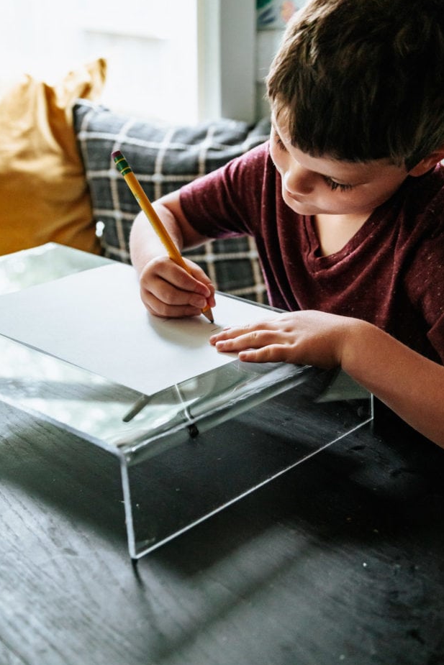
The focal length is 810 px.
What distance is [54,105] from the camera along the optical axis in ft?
5.95

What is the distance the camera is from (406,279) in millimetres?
935

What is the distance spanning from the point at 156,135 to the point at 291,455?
1.11 meters

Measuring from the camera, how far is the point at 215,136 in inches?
67.6

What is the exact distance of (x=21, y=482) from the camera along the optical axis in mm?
748

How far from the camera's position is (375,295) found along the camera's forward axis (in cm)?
100

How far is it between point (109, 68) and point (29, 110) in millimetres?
447

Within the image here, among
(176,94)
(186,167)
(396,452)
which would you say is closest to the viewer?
(396,452)

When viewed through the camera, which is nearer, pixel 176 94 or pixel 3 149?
pixel 3 149

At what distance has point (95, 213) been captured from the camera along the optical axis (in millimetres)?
1811

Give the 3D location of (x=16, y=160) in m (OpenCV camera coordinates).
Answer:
(-0.43, -0.36, 1.71)

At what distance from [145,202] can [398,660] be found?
59 centimetres

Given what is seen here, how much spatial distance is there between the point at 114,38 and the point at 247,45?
17.0 inches

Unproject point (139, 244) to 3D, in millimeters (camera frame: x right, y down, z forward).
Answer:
(-118, -126, 1160)

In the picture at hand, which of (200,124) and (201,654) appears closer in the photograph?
(201,654)

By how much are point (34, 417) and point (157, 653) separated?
0.38 metres

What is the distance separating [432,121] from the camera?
78 cm

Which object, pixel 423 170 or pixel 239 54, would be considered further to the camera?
pixel 239 54

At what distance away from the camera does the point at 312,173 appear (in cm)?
83

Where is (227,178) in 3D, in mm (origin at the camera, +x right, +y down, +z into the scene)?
(9, -230, 1212)

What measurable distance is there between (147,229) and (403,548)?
2.24 feet

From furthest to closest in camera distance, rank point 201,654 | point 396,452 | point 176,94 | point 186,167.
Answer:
point 176,94, point 186,167, point 396,452, point 201,654

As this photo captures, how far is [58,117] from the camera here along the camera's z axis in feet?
5.93
